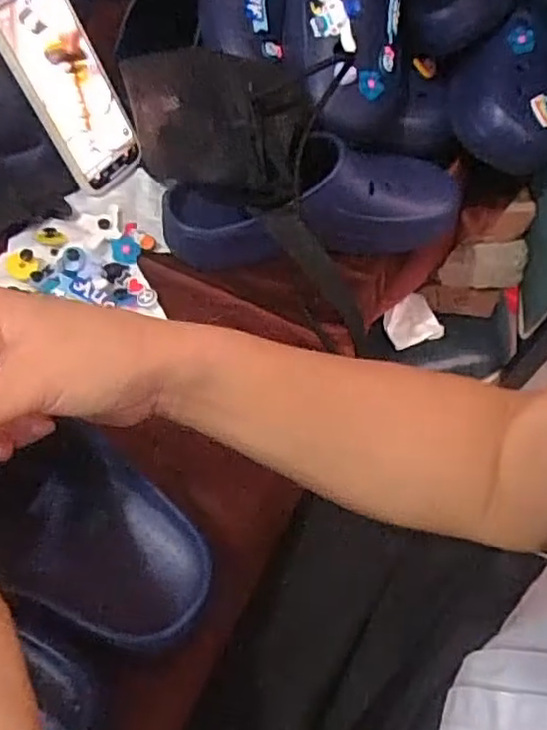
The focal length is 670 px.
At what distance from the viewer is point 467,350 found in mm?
783

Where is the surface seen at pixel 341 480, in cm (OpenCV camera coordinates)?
(3.7, 6.3, 36.7)

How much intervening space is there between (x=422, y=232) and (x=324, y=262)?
0.111m

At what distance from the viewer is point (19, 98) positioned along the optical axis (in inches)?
21.36

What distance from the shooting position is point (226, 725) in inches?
15.96

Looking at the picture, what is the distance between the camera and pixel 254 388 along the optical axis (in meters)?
0.332

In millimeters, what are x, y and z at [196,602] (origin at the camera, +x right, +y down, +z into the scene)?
(-42, 130, 362)

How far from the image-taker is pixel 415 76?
0.692 m

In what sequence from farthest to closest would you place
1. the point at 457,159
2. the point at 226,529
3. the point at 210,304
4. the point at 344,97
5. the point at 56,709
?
the point at 457,159 > the point at 344,97 > the point at 210,304 > the point at 226,529 > the point at 56,709

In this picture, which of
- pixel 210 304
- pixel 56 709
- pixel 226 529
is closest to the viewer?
pixel 56 709

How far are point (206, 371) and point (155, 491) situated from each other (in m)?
0.112

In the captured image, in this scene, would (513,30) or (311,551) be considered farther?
(513,30)

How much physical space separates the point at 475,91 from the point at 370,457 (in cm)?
47.4

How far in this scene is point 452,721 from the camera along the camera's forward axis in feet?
0.875

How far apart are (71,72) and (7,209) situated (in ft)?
0.431

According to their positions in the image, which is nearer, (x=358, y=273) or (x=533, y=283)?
(x=358, y=273)

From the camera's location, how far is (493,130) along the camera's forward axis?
26.30 inches

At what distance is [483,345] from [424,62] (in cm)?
31.7

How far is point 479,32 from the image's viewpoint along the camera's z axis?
0.651 metres

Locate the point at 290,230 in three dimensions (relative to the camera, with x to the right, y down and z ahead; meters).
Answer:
(0.013, -0.107, 0.535)

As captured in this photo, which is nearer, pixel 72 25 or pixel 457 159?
pixel 72 25

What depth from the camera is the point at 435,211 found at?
0.592 metres

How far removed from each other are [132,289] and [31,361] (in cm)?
25.6
